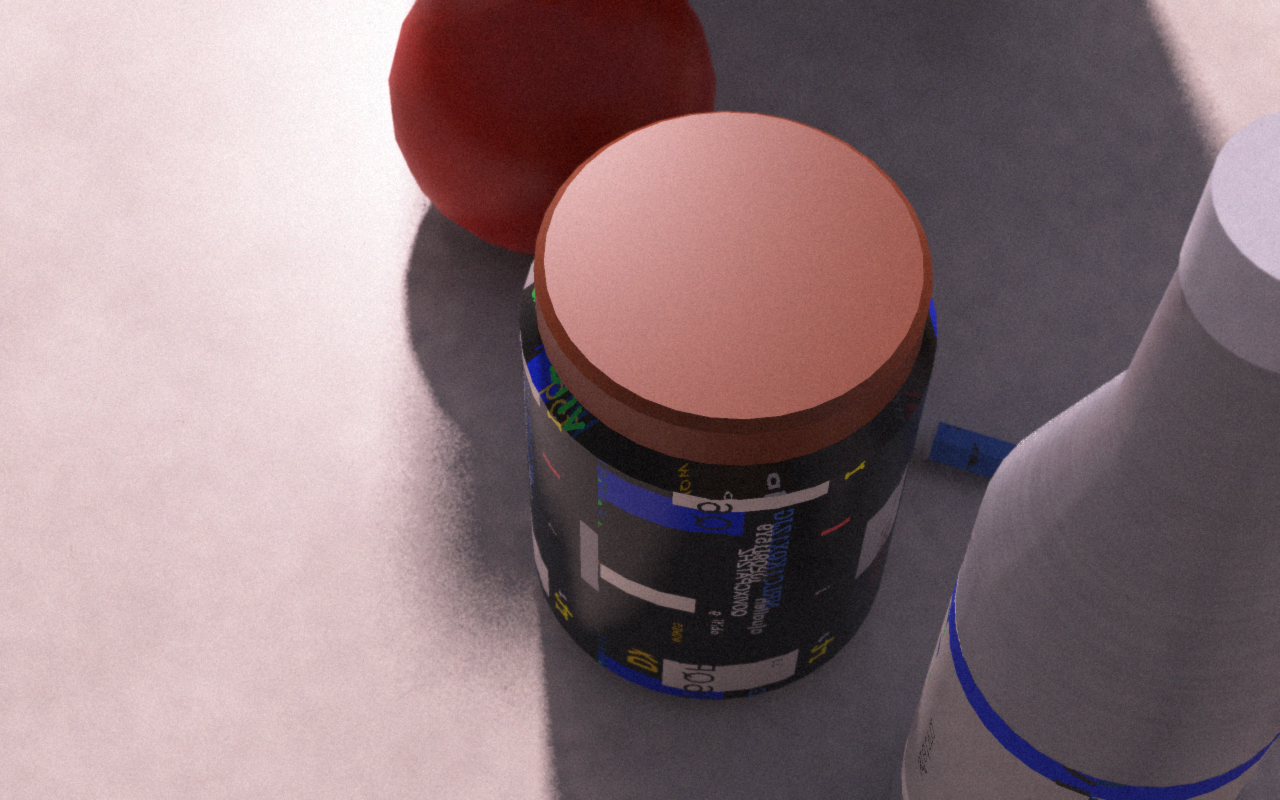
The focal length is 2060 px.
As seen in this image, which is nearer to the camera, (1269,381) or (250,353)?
(1269,381)

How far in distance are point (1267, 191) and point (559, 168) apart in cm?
24.8

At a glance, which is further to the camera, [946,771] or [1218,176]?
[946,771]

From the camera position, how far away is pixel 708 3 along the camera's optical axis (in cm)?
58.3

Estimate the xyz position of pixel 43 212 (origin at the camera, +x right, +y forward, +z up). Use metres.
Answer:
(-0.156, 0.540, 0.049)

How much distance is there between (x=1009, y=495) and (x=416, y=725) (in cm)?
18.4

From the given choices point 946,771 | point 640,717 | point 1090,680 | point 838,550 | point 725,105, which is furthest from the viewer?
point 725,105

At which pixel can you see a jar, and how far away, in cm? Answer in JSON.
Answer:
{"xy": [722, 398], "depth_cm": 37.4}

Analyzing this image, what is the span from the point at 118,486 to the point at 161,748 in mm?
70

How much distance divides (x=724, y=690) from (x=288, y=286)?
16.0cm

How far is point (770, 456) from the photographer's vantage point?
0.380 meters

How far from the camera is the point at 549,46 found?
47.6cm

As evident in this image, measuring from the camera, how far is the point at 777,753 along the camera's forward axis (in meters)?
0.461

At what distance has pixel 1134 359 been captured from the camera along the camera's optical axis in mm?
293

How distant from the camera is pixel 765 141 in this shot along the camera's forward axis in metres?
0.406

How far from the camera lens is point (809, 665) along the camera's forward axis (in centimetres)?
46.0

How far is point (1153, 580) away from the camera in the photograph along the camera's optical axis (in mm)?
300

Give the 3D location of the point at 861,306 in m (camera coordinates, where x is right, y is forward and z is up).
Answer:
(0.041, 0.385, 0.017)
